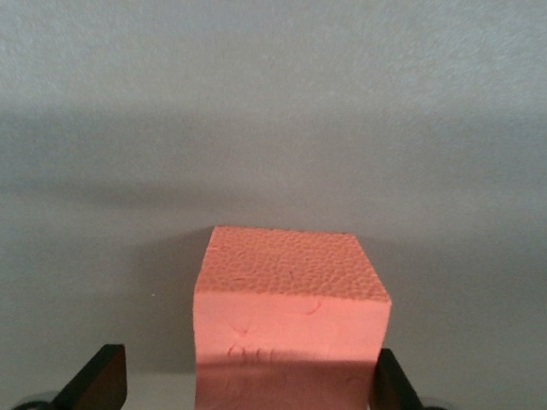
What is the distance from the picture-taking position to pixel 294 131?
0.160 metres

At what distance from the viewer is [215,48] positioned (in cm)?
15.2

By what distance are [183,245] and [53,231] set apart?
0.054 metres

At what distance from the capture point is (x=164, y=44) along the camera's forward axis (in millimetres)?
152

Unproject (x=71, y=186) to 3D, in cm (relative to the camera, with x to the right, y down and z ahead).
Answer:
(-8.1, -0.7, 16.6)

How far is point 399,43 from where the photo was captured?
15.2cm

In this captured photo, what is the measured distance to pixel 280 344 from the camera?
0.122 metres

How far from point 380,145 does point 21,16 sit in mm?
140

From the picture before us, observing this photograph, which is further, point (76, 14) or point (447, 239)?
point (447, 239)

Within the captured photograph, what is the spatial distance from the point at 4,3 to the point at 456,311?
0.217 metres

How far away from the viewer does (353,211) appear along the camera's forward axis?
0.169 metres

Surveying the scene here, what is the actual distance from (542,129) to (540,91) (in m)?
0.015

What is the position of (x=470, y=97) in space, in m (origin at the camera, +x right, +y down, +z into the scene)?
(0.075, -0.041, 0.157)

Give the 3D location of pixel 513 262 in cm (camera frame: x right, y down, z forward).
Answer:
(10.3, 2.5, 17.6)

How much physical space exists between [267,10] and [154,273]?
0.114 m

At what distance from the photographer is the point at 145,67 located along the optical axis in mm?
154

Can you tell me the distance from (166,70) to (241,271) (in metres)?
0.080

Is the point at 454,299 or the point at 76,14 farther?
the point at 454,299

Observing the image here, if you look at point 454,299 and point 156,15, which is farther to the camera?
point 454,299

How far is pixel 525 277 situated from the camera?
6.99 inches

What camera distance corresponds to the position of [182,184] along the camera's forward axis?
166mm
